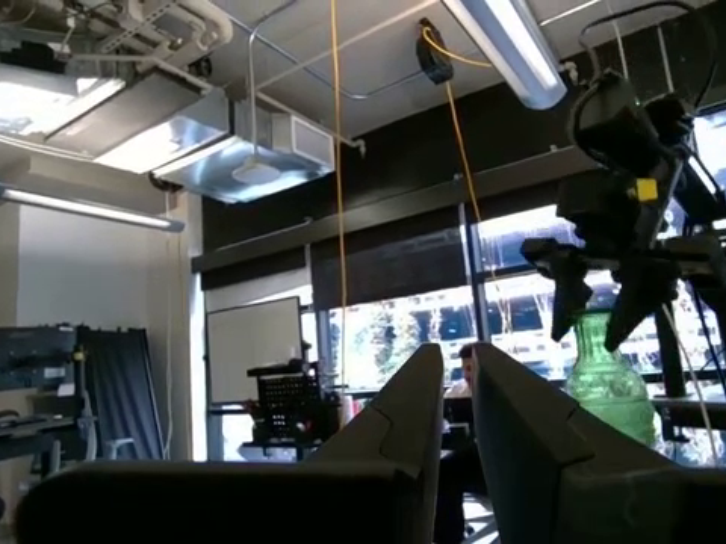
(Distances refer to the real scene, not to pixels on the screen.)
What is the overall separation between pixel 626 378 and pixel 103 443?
406.7cm

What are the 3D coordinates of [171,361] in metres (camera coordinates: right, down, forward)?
(-1.563, 0.742, 4.169)

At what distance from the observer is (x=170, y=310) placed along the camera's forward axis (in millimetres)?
4250

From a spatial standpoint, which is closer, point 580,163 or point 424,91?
point 580,163

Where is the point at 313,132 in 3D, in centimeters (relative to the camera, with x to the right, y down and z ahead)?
(-33.8, -98.4, 349.8)

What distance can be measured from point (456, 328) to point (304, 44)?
6.672ft

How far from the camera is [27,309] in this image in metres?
3.629

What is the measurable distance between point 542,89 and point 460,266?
130.7 cm

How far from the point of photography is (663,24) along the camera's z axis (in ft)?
8.901

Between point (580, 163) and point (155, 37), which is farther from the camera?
point (580, 163)

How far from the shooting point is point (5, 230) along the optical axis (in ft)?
12.307

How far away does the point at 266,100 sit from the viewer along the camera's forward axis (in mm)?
3298

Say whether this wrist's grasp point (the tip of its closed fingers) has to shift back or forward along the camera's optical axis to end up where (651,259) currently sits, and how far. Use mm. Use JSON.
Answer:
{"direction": "forward", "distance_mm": 278}

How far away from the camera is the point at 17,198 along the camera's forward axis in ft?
11.106

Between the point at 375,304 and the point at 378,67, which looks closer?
the point at 378,67

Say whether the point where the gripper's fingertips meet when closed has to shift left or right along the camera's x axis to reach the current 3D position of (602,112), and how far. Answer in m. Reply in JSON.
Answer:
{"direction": "right", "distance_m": 0.190}

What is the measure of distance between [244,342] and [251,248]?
0.789 meters

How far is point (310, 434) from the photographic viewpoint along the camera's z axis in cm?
245.2

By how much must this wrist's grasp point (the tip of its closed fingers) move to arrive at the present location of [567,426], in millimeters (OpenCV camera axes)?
(8, 1, -44)

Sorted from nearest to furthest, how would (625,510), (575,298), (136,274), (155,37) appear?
(625,510) < (575,298) < (155,37) < (136,274)

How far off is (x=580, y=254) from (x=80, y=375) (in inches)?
133.57

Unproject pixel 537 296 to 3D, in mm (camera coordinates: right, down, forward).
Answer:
(1174, 167, 3191)

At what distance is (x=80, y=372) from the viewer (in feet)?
10.350

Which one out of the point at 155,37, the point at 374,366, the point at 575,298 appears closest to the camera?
the point at 575,298

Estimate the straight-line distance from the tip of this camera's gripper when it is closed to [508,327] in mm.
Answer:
3326

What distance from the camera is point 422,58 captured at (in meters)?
2.846

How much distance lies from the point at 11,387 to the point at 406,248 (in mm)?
2516
